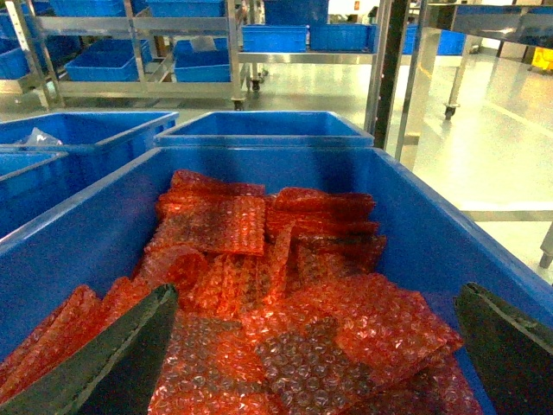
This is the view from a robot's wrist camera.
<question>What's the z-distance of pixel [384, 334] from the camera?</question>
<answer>The depth is 24.7 cm.</answer>
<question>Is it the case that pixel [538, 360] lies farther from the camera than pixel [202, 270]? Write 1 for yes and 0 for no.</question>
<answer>0</answer>
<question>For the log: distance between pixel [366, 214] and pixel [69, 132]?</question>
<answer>Approximately 90.0 cm.</answer>
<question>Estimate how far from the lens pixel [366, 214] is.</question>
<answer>Close to 47.8 cm.</answer>
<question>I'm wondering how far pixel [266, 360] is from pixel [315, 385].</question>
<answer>Close to 3.9 cm.</answer>
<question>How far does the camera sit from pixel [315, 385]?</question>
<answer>Approximately 22.1 cm.</answer>
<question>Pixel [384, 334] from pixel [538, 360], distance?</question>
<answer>Somewhere around 18.4 cm.</answer>
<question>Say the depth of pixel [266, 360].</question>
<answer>About 24.2 cm from the camera.</answer>
